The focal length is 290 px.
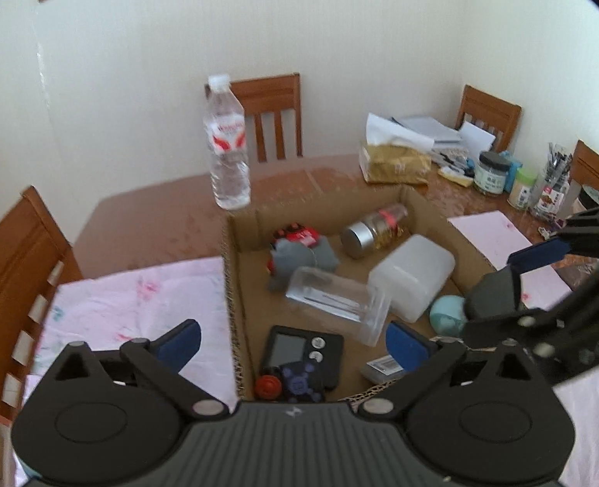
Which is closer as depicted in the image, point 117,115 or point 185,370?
point 185,370

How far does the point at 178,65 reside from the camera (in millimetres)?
917

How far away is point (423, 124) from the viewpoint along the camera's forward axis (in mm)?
1192

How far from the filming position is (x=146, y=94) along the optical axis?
37.26 inches

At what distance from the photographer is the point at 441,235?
31.5 cm

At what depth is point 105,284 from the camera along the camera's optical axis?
1.087ft

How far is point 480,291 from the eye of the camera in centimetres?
15.2

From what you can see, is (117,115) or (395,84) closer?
(117,115)

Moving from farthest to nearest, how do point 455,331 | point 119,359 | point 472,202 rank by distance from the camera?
point 472,202, point 455,331, point 119,359

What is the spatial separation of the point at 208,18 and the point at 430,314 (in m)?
1.212

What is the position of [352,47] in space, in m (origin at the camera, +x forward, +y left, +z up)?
(1.044, -0.235, 0.866)

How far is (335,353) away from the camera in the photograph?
238 mm

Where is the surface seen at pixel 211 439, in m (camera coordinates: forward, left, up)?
(0.046, 0.017, -0.039)

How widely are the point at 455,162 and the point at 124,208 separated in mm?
734

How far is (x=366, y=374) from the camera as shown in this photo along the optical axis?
0.217 m

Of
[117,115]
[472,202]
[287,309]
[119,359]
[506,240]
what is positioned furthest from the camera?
[117,115]

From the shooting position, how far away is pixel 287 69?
1050 millimetres

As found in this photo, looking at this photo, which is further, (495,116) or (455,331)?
(495,116)

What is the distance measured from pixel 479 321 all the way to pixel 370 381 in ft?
0.390

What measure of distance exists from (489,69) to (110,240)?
1.642m

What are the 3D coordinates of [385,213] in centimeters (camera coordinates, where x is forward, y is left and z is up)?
(34.6, -10.7, 3.8)

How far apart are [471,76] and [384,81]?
0.521 m

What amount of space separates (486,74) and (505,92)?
0.525ft
